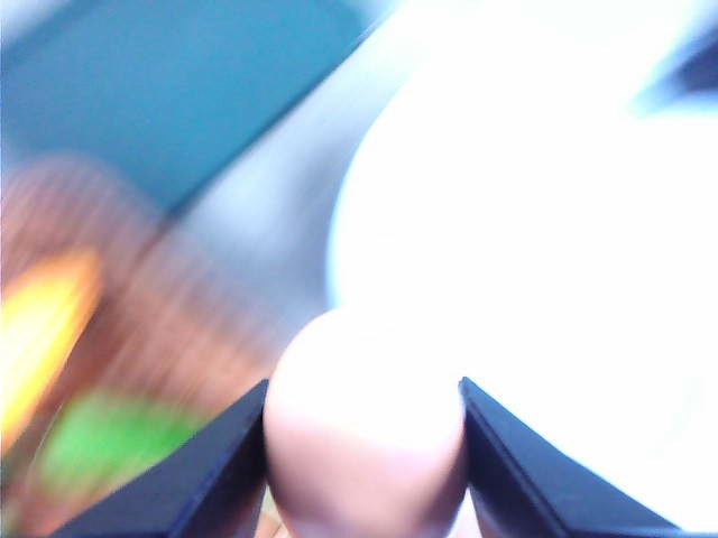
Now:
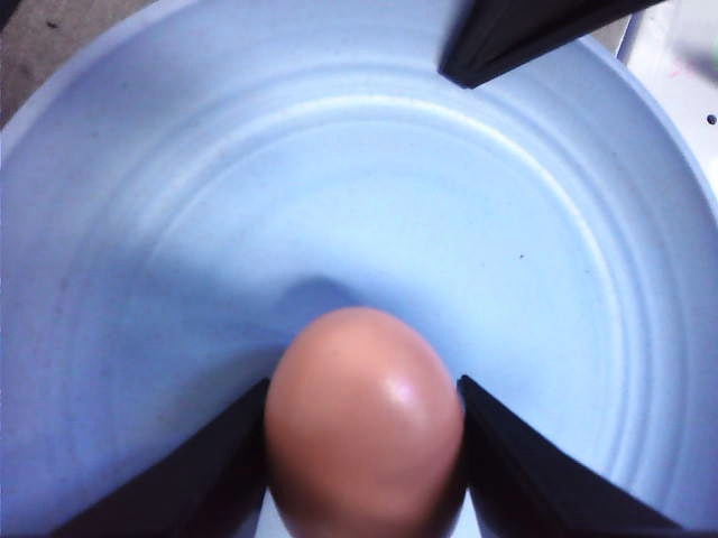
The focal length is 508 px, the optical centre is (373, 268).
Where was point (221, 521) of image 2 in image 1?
on the gripper
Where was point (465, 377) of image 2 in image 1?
on the gripper
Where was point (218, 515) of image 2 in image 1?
on the gripper
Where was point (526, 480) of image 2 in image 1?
on the gripper
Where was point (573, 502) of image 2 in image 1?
on the gripper
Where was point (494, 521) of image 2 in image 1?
on the gripper
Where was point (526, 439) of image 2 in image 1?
on the gripper
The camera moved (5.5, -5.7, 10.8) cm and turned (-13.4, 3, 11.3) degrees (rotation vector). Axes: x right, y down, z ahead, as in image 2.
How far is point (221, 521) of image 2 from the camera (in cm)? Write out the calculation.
In image 1: it moves with the camera, so can't triangulate
Depth by eye ≈ 8.4 cm
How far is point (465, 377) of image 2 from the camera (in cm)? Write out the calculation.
In image 1: it moves with the camera, so can't triangulate
Depth by eye ≈ 12.6 cm
